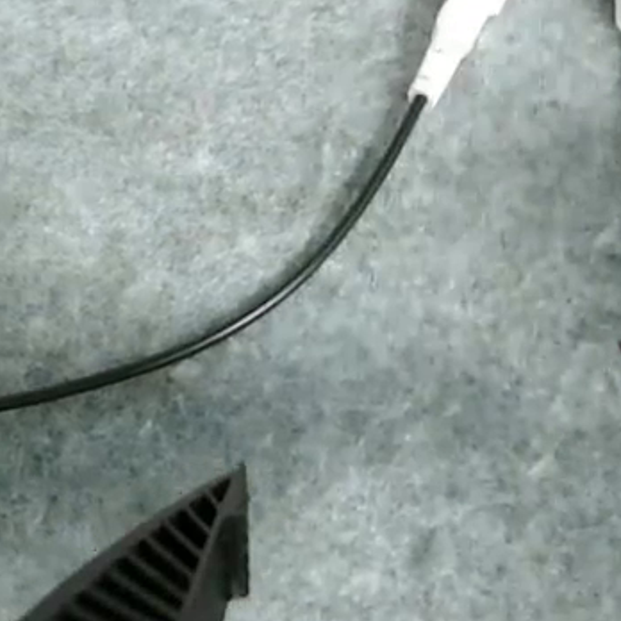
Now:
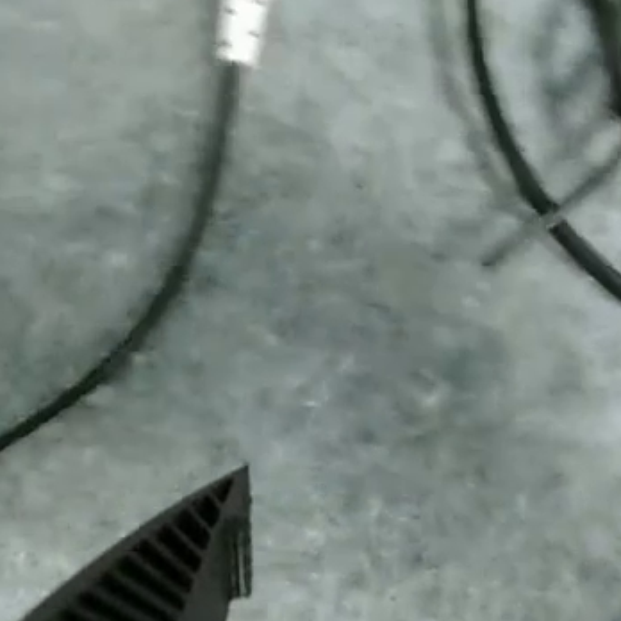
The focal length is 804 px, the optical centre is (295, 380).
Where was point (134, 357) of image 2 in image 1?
[230, 344]
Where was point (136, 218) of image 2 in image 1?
[276, 213]
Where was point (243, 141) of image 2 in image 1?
[403, 174]
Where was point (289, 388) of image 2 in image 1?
[384, 417]
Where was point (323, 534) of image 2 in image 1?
[377, 584]
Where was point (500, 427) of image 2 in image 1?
[599, 521]
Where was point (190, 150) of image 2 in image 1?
[350, 168]
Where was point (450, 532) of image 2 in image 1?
out of view
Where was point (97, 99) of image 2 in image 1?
[268, 95]
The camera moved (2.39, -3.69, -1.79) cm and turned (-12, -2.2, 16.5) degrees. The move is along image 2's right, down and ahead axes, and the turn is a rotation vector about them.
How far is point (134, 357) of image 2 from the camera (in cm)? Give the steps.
Match in image 1: (230, 344)
Lens distortion: small
Corrected for the turn = (230, 344) rotated by (12, 2.2, -16.5) degrees = (227, 190)
Disparity in y = 190 - 357 = -167 px
Pixels from centre = 190 - 380 = -190 px
Depth = (focal length · move down - pixels from centre · move ahead) / disparity = (804 · (-3.69) - (-190) · (-1.79)) / (-167) = (-2966.76 - 340.1) / (-167) = -3306.86 / (-167) = 19.8 cm
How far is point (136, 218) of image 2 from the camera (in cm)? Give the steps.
Match in image 1: (276, 213)
Lens distortion: small
Corrected for the turn = (276, 213) rotated by (12, 2.2, -16.5) degrees = (231, 38)
Disparity in y = 38 - 218 = -180 px
Pixels from centre = 38 - 380 = -342 px
Depth = (focal length · move down - pixels from centre · move ahead) / disparity = (804 · (-3.69) - (-342) · (-1.79)) / (-180) = (-2966.76 - 612.18) / (-180) = -3578.94 / (-180) = 19.9 cm
